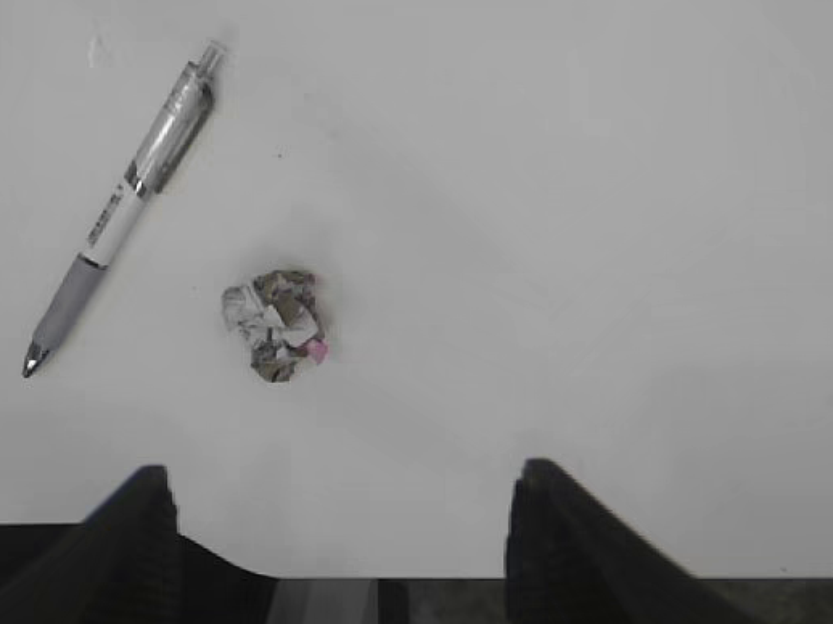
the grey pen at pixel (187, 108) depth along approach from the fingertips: 0.20m
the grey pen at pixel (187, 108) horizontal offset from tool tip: left by 0.05m
